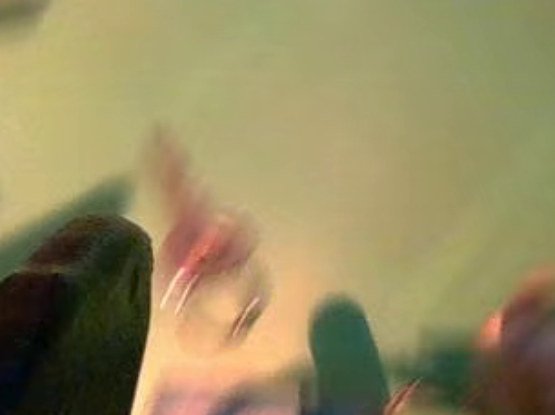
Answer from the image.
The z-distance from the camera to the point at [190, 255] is 0.222 meters.
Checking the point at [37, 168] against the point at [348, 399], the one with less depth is the point at [348, 399].
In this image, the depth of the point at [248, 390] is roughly 0.207 meters.
